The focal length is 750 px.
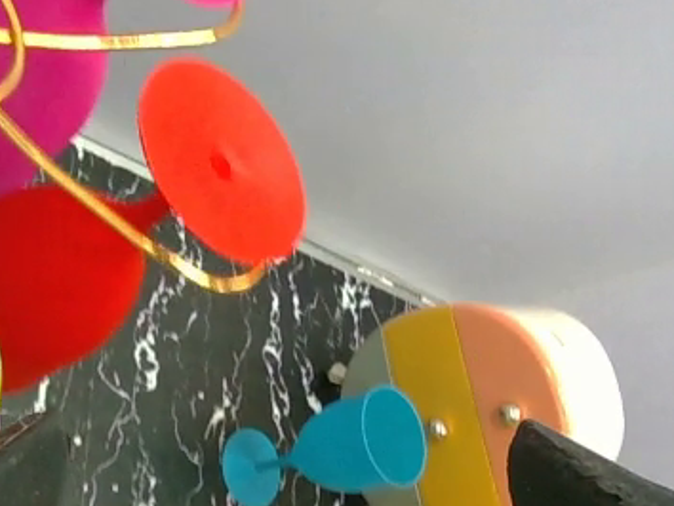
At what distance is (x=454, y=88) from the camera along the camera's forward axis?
0.68 meters

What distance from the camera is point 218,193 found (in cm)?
24.8

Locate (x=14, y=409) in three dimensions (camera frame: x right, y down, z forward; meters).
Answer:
(-0.233, 0.113, 0.516)

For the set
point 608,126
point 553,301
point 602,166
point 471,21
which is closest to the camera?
point 471,21

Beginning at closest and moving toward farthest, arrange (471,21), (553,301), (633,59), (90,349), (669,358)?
1. (90,349)
2. (471,21)
3. (633,59)
4. (669,358)
5. (553,301)

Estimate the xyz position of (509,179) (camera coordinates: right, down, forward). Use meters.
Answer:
(0.182, -0.076, 0.816)

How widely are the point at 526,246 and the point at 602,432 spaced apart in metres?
0.31

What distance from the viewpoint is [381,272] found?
0.97 meters

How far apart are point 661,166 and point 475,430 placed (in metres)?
0.35

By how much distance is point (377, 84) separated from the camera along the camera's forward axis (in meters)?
0.67

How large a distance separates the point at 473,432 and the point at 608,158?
0.32m

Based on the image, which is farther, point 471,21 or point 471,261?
point 471,261

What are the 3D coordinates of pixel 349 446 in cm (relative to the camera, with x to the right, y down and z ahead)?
(1.0, 14.9, 56.3)

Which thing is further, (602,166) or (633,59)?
(602,166)

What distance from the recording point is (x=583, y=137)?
0.76 metres

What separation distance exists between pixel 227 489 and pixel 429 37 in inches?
16.55

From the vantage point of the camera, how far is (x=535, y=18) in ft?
2.01

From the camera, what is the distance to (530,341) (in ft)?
2.16

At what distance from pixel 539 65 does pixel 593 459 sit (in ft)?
1.95

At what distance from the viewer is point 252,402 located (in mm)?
709

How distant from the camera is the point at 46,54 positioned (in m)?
0.30

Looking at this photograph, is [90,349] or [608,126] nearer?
[90,349]

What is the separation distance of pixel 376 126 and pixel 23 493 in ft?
2.06
